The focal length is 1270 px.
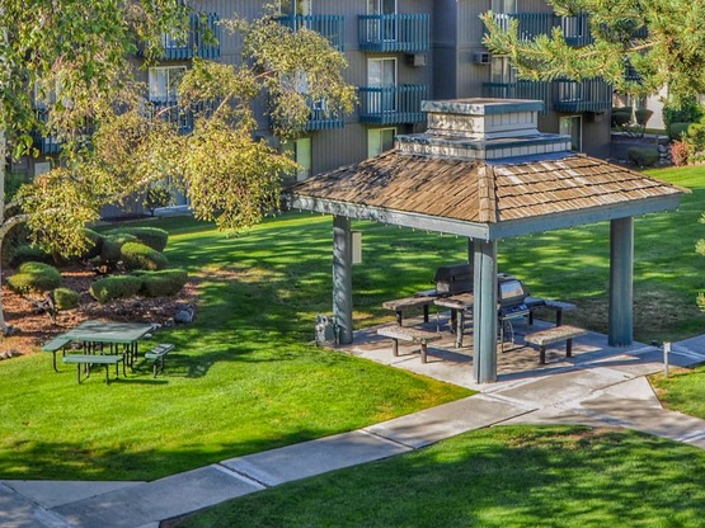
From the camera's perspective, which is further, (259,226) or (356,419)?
(259,226)

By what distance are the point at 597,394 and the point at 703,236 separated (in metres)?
13.0

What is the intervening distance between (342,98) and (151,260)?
216 inches

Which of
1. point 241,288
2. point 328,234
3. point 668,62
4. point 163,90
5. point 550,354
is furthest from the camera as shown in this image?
point 163,90

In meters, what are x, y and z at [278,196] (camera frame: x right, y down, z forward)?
(-1.21, -1.12, 20.78)

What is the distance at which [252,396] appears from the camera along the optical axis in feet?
59.1

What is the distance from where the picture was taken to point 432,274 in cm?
2638

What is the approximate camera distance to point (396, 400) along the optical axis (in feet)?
58.9

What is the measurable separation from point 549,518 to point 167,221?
963 inches

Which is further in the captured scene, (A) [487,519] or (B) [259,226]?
(B) [259,226]

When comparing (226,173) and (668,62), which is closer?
(668,62)

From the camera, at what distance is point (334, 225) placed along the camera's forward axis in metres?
20.7

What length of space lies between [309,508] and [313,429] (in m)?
2.90

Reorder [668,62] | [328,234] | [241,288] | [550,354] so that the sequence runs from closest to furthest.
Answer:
[668,62]
[550,354]
[241,288]
[328,234]

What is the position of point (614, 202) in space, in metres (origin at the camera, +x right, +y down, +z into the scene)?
(3.98, -0.94, 19.34)

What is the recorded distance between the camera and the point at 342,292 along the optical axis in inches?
816

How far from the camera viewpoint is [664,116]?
180 feet

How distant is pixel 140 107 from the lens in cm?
2133

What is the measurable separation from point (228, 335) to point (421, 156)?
14.6 feet

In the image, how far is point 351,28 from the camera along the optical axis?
4304 cm

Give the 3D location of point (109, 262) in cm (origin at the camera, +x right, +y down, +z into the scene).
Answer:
(-490, -4, 2550)

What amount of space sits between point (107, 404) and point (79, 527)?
13.9ft

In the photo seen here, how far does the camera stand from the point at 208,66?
70.6ft
